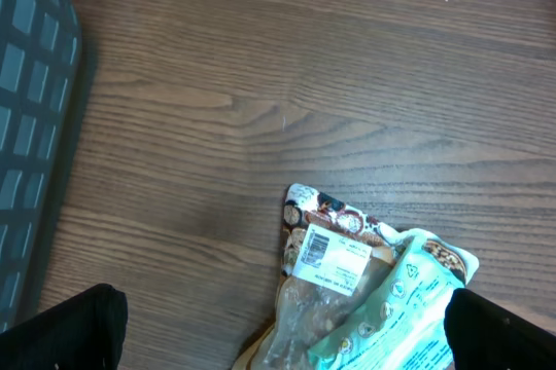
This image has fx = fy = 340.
- State the lateral offset of the teal packet located at (388,337) with respect to the gripper tips. In centimetres, please.
- right 7.2cm
- Advance the TCP 9cm along its approach direction: would it remain short of the grey basket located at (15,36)? (Y/N)
- Y
- lateral/vertical alignment correction for the grey basket
In centimetres, please.
- left 15.2cm; up 6.6cm
- In gripper-forward terms, how far away is the teal packet located at (388,337) from the tips? In centimetres, please.
- 8.4cm
